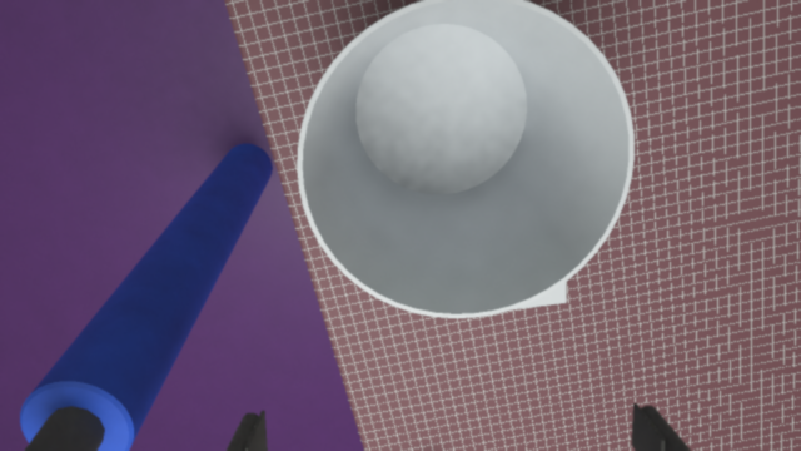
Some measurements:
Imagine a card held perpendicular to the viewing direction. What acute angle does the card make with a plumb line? ~67 deg.
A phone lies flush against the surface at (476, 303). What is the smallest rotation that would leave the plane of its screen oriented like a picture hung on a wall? ~9 deg.
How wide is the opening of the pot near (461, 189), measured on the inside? ~16.0 cm.
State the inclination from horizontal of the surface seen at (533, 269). ~81 deg.
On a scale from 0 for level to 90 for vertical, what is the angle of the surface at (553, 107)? ~81 deg.
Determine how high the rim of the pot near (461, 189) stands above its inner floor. ~13.2 cm.
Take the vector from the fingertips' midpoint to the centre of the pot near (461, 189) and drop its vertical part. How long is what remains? ~2.7 cm.
